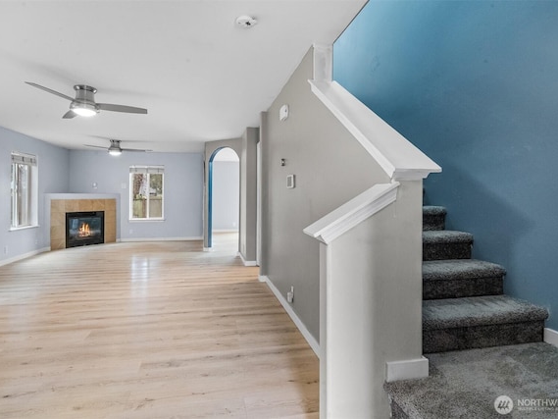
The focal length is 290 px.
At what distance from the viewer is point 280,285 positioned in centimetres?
343

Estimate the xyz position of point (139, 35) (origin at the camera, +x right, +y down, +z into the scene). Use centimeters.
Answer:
(-108, -134, 222)

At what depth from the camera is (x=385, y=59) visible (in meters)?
3.42

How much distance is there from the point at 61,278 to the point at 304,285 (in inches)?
157

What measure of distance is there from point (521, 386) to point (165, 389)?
1.91 m

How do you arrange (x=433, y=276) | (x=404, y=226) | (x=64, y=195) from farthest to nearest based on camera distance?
(x=64, y=195), (x=433, y=276), (x=404, y=226)

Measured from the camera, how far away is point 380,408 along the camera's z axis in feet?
4.62

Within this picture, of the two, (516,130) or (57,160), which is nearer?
(516,130)

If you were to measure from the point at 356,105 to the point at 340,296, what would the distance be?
1.31 m

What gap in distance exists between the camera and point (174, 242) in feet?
25.6

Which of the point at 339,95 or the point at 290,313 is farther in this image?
the point at 290,313

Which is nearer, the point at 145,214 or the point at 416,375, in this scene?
the point at 416,375

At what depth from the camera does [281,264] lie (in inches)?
133

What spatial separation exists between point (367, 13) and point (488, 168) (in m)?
2.83

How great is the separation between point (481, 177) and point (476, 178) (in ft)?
0.17

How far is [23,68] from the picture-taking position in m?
2.70

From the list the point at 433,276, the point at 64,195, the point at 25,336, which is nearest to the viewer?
the point at 433,276

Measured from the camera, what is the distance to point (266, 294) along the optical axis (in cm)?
372

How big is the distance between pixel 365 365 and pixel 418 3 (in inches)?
131

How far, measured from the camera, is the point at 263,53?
8.20 feet

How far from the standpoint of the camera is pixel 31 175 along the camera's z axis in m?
6.07

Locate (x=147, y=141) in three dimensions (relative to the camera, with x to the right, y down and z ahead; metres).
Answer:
(-3.06, -1.57, 6.67)

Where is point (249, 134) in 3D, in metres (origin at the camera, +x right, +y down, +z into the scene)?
(-0.53, -1.32, 5.15)
